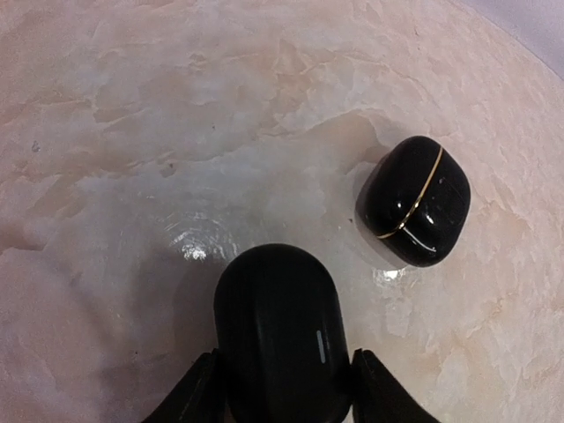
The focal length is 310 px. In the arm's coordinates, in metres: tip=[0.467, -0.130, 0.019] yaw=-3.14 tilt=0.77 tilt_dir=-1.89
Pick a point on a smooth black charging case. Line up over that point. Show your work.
Smooth black charging case: pixel (280, 330)
Spot straight below the gripper: (286, 366)
Offset right in the image ≈ -0.007 m
Offset up in the image ≈ 0.014 m
Image right, in the arm's axes = (cos(yaw), sin(yaw)) = (cos(-3.14), sin(-3.14)) = (-1.000, -0.002)
Image up, in the arm's axes = (-sin(yaw), cos(yaw)) = (0.002, -1.000)
Move = offset right × image right + offset up × image up = -0.007 × (-1.000, -0.002) + 0.014 × (0.002, -1.000) = (0.007, -0.014) m
New position = tip + move = (0.467, -0.130) + (0.007, -0.014) = (0.474, -0.144) m
Distance to move = √(0.007² + (-0.014)²) = 0.016 m
Lined up to begin with (within 0.02 m)? 0.016 < 0.02, so yes
